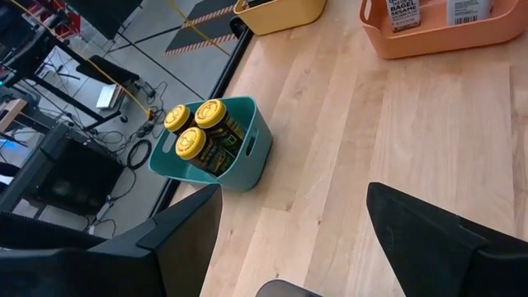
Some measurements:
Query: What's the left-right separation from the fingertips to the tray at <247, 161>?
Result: Left by 39mm.
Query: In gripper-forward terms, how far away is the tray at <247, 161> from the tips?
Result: 262mm.
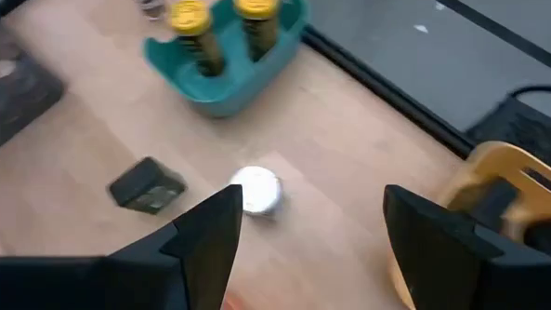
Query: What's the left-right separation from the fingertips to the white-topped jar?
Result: Left by 37mm.
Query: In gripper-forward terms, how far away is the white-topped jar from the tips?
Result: 157mm.
